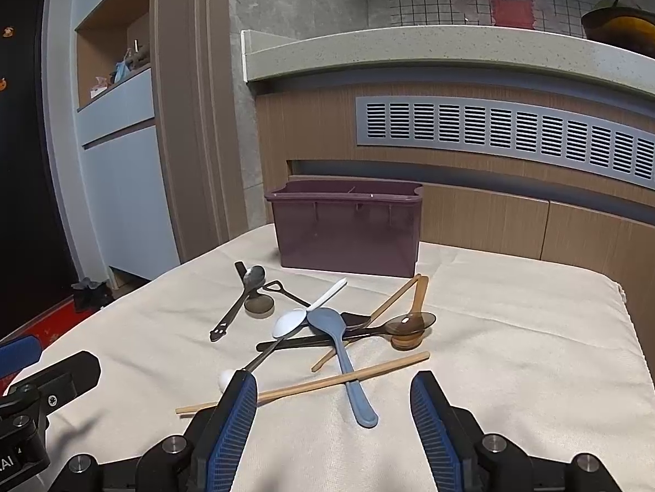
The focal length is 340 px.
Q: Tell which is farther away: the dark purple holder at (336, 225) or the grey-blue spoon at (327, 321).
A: The dark purple holder, by depth.
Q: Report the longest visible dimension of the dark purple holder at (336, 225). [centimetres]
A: Roughly 17.9 cm.
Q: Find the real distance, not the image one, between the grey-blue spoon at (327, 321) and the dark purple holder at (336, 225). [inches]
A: 5.4 in or so.
